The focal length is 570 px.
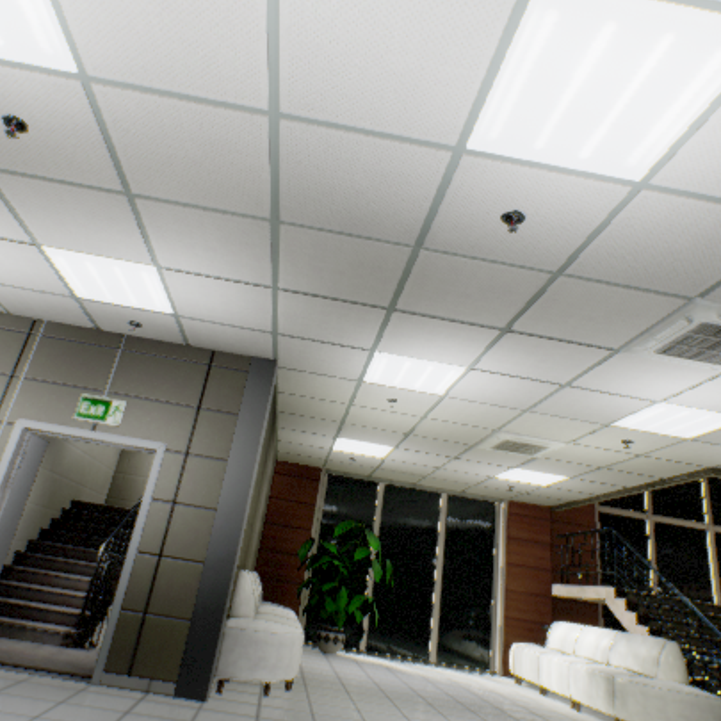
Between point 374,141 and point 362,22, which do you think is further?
point 374,141

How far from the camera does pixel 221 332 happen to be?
19.2 feet

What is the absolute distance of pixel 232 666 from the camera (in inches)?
226

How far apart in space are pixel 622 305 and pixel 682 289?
42 centimetres

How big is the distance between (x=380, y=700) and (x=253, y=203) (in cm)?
584

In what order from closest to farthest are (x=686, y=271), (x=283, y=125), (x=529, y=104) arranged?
(x=529, y=104), (x=283, y=125), (x=686, y=271)

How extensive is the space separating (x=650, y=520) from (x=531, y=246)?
11.5 m

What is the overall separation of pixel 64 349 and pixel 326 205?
4070mm

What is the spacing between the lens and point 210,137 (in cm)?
313

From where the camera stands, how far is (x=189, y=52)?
2595 millimetres

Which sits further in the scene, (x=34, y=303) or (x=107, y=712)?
(x=34, y=303)

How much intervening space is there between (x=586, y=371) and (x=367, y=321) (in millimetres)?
2192

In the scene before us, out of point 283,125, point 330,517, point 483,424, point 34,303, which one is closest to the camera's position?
point 283,125

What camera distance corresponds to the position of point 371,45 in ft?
8.01

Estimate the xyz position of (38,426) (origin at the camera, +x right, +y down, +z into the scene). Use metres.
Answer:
(-3.33, 0.66, 5.84)

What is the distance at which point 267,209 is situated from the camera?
3.71 metres

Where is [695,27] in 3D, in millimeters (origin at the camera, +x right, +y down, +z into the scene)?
(1314, -1317, 2197)

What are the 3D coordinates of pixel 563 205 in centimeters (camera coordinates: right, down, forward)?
(118, -91, 330)

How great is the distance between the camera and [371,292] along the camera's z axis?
462 cm

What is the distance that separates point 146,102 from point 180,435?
12.6ft

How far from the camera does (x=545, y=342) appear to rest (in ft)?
16.6

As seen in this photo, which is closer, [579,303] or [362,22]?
[362,22]

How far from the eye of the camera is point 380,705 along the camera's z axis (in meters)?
6.45
